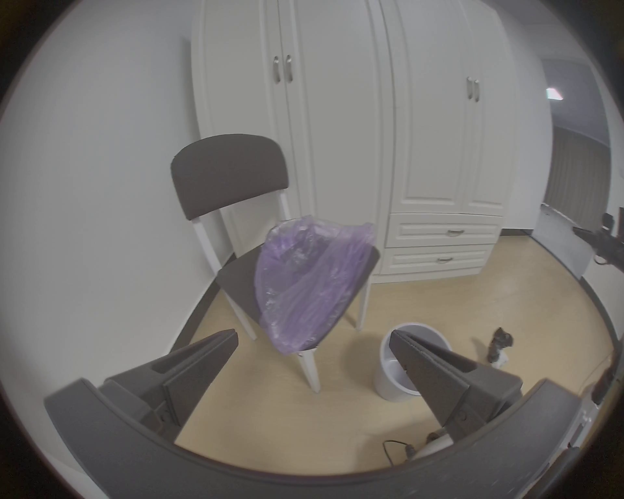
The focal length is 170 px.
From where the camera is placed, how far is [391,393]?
1.237ft

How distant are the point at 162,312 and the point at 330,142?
1.007 meters

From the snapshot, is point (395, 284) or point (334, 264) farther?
point (395, 284)

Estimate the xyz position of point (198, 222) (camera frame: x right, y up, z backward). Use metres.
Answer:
(-0.319, 0.079, -0.419)

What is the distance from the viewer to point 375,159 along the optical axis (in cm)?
59.2

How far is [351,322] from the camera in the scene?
76.1 centimetres

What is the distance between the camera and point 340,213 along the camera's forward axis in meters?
0.732

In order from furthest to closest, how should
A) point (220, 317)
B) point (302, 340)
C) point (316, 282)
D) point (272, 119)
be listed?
point (220, 317) → point (272, 119) → point (316, 282) → point (302, 340)

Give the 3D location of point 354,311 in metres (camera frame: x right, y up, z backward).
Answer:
(0.217, -0.311, -0.811)

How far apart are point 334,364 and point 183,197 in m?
0.764

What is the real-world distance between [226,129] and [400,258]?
102.4 centimetres

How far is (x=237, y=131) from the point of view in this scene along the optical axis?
0.555 m

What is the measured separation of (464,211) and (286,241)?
88.8 centimetres

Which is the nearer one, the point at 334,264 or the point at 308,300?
the point at 308,300

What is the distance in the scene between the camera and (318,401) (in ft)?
1.567

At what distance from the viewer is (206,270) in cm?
93.2

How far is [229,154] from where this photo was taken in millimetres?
417

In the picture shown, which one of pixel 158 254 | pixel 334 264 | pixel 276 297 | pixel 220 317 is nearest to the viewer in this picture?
pixel 276 297

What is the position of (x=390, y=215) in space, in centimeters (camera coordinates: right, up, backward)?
(35.8, 15.8, -71.4)

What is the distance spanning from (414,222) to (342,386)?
767 millimetres

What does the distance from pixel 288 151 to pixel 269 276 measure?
0.518 meters

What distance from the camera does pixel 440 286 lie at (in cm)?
86.4

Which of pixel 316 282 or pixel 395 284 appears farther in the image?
pixel 395 284
